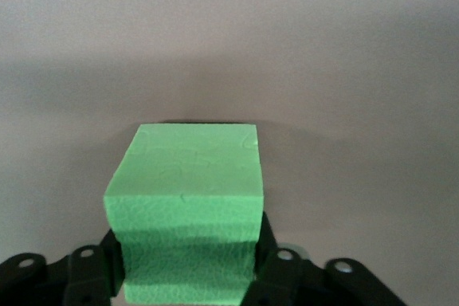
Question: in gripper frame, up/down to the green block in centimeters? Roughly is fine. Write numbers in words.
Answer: four centimetres up

